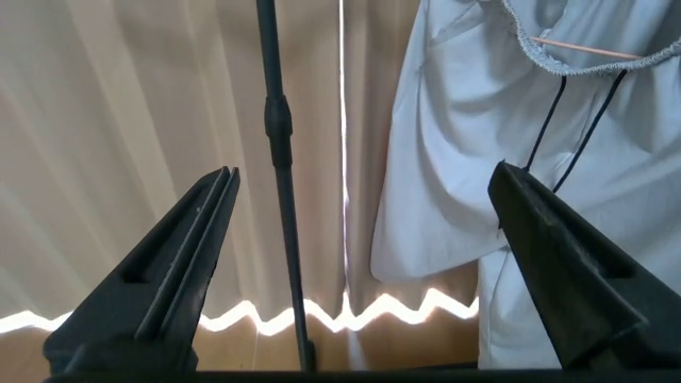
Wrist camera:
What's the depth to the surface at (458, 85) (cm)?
About 48.3 cm.
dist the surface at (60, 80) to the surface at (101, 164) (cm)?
Roughly 17.3 cm.
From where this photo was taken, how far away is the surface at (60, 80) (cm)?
Depth: 59.2 cm.
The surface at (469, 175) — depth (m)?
Close to 0.535 m.
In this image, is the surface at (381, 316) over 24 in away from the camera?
Yes
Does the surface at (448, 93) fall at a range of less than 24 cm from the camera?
No
